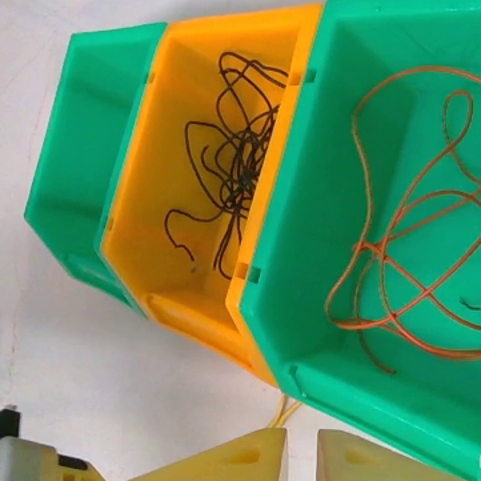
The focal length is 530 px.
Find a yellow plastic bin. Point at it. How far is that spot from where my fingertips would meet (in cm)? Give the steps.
Where the fingertips would meet: pixel (302, 453), depth ≈ 9.4 cm
Yellow plastic bin: pixel (177, 283), depth ≈ 34.0 cm
Ahead = object depth - fingertip depth = 34.0 - 9.4 = 24.6 cm
Right of the fingertips ≈ -7.7 cm
Down from the fingertips ≈ -2.3 cm
Distance = √(ahead² + right² + down²) = √(24.6² + (-7.7)² + (-2.3)²) = 25.9 cm
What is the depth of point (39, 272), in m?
0.526
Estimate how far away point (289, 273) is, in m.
0.233
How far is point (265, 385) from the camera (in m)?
0.318
